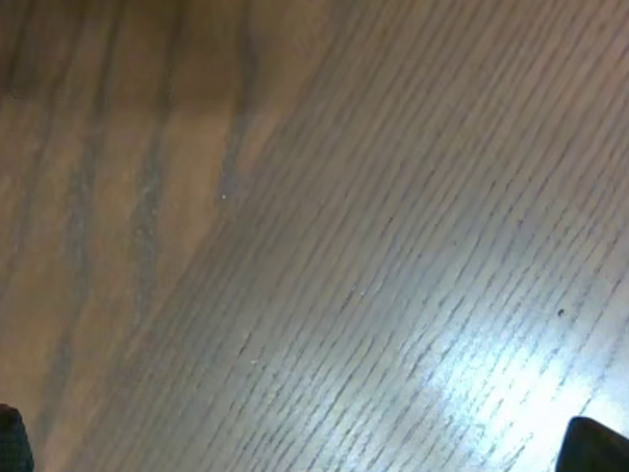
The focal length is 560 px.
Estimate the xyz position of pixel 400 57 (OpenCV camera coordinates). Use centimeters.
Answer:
(2.6, -5.5, 17.5)

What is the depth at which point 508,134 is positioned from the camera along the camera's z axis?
183 mm

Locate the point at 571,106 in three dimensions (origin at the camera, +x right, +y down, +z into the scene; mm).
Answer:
(82, -41, 183)

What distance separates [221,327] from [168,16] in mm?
100

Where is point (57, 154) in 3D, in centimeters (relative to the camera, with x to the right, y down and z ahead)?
(-8.1, -2.5, 17.1)

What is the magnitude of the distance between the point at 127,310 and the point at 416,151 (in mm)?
109

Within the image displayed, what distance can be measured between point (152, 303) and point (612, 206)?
0.16 meters

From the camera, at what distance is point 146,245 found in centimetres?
18.0

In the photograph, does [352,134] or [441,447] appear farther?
[441,447]

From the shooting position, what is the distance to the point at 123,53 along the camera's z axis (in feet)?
0.55

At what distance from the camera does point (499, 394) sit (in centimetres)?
20.4

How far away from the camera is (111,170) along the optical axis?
0.17 m

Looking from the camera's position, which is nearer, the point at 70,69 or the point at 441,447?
the point at 70,69

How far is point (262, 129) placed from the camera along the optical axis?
6.92 inches

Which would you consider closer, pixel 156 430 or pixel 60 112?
pixel 60 112

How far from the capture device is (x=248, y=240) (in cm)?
18.3

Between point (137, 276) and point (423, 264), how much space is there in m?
0.10

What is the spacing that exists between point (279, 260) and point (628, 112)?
0.402 feet

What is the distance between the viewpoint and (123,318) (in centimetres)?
18.5

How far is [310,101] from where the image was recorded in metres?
0.17

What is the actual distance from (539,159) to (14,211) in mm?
171
